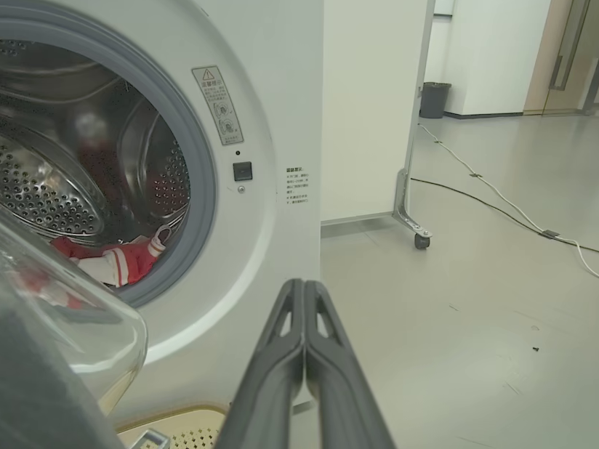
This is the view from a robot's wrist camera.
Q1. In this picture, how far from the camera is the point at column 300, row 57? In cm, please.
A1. Around 37.5 cm

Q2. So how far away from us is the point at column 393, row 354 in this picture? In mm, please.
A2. Around 783 mm

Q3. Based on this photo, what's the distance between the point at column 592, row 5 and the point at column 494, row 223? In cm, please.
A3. Around 340.1 cm

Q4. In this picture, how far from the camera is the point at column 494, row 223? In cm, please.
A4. Around 142.8 cm

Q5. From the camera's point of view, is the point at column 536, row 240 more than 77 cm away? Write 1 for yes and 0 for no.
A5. 1

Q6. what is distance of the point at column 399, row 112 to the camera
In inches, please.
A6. Around 45.4 in

